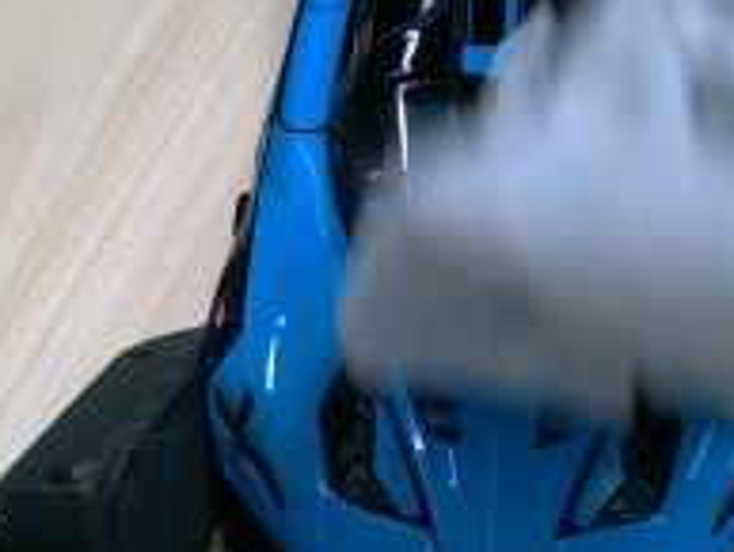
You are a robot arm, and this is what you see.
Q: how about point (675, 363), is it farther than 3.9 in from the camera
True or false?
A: False
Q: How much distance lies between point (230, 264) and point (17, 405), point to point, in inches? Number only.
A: 1.9
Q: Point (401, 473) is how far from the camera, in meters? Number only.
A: 0.077
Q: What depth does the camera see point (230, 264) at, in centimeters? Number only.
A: 9.1
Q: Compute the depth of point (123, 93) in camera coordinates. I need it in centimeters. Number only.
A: 15.0
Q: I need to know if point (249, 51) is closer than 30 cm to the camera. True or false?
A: True
